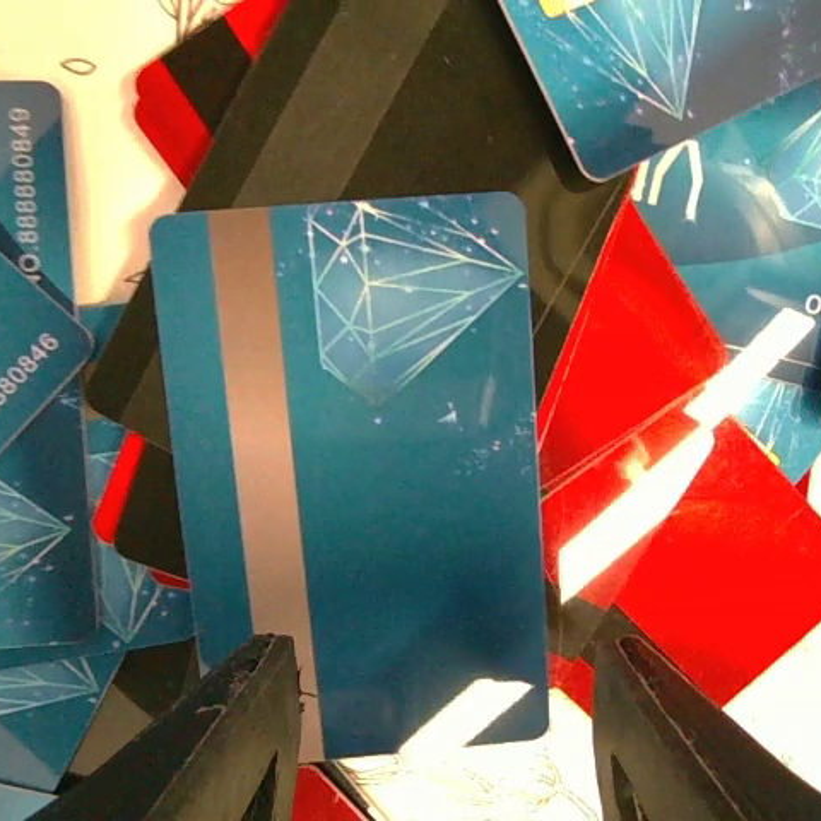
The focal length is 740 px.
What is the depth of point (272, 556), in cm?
11.1
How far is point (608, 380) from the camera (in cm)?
11.7
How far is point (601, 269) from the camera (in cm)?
11.2
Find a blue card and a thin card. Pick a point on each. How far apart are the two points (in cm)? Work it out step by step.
Blue card: at (344, 307), depth ≈ 10.7 cm
Thin card: at (652, 67), depth ≈ 10.6 cm
Gap in the image plane ≈ 5.6 cm
Depth gap = 10.7 − 10.6 = 0.1 cm
Total distance = √(gap in the image plane² + depth gap²) = √(5.6² + 0.1²) = 5.6 cm
